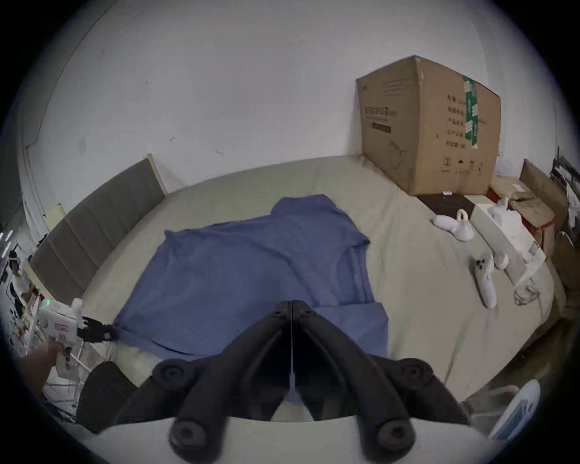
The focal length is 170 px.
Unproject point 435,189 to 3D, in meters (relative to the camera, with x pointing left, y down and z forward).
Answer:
(-0.552, -0.163, 0.484)

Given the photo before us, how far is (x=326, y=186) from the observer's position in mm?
650

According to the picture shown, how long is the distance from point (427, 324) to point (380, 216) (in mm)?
319

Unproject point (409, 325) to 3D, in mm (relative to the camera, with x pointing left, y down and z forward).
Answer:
(-200, 157, 215)

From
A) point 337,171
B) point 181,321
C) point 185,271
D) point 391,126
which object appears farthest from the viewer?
point 337,171

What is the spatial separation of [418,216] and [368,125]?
2.110 ft

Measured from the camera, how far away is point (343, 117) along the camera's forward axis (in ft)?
2.821

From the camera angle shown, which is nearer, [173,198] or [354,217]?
[354,217]

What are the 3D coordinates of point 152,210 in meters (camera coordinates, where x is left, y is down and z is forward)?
(0.962, -0.153, 0.940)

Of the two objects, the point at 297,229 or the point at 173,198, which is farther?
the point at 173,198

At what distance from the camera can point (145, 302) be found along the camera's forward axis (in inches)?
12.74

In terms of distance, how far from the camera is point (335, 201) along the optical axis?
547 millimetres

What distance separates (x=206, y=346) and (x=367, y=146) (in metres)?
1.127

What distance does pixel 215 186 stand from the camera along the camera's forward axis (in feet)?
3.045

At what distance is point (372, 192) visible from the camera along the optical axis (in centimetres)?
56.4

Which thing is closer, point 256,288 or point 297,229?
point 256,288

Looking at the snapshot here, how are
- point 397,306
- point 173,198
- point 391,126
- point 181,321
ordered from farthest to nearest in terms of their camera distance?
point 173,198
point 391,126
point 181,321
point 397,306

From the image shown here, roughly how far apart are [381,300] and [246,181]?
2.697 ft

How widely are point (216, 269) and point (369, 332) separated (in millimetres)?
351

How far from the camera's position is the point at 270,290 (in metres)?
0.322

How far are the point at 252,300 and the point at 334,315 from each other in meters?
0.154

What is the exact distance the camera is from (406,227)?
39.5 centimetres

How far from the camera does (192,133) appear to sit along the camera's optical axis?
92.0 cm
